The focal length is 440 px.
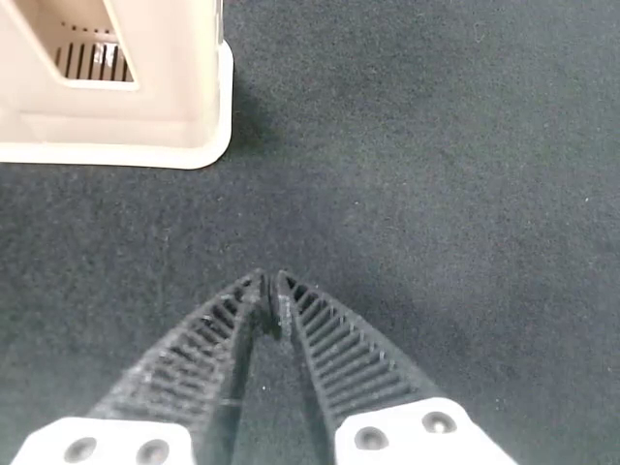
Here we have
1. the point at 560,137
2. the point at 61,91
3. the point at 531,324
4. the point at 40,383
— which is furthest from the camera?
the point at 560,137

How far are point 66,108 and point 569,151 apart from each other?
0.699ft

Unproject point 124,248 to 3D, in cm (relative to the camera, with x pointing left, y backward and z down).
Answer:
(6.9, -16.9, 0.9)

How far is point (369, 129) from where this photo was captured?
0.199m

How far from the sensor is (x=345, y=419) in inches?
3.16

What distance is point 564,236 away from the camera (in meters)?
0.197

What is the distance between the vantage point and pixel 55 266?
6.45 inches

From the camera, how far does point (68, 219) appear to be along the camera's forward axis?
0.169 meters

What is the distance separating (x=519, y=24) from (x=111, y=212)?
0.716ft

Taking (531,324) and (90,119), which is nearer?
(90,119)

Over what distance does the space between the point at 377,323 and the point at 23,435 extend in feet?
0.428

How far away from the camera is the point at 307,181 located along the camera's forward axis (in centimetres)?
18.7

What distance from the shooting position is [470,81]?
214 millimetres

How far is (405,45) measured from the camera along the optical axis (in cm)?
21.5

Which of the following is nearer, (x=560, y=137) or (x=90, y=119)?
(x=90, y=119)

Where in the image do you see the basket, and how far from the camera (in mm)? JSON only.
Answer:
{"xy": [146, 108], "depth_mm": 144}

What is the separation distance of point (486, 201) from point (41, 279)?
184mm

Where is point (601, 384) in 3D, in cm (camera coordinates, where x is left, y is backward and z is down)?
(-12.2, -18.0, 6.5)
